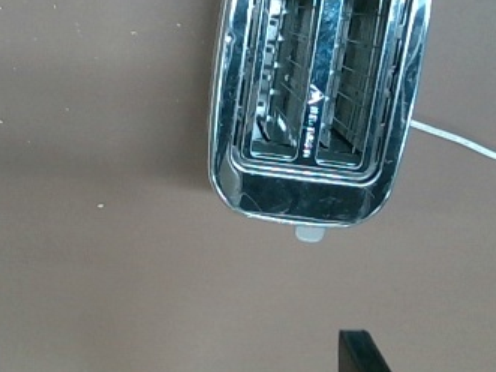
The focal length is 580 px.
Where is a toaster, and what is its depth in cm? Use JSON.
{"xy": [322, 98], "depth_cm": 44.7}
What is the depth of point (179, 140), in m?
0.633
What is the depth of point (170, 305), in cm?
67.4
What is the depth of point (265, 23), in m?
0.429
